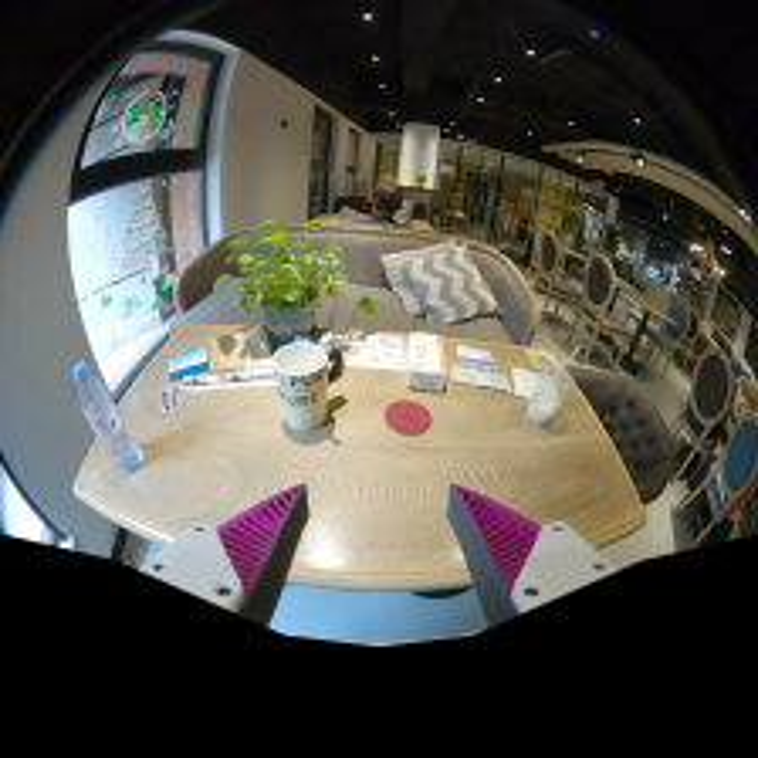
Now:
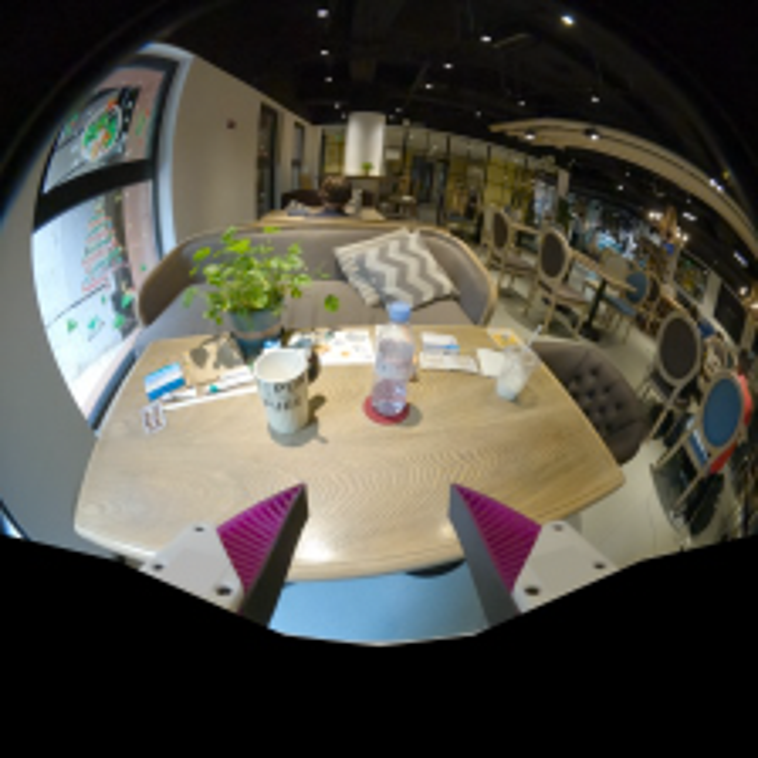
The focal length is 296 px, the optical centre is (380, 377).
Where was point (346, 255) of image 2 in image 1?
[392, 263]
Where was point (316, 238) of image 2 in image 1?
[363, 243]
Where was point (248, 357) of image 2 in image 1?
[275, 350]
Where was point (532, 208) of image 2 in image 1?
[582, 233]
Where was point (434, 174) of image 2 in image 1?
[488, 192]
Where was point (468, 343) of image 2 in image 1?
[504, 361]
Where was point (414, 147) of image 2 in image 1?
[468, 163]
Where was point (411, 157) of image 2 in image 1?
[465, 173]
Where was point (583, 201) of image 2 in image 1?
[631, 230]
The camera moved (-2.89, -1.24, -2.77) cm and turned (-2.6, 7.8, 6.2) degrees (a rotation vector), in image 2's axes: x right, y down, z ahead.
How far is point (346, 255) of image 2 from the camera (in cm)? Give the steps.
In image 1: (392, 263)
Lens distortion: too large to triangulate
Depth: about 148.3 cm
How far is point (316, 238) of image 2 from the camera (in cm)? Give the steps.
In image 1: (363, 243)
Lens distortion: too large to triangulate
Depth: about 149.4 cm
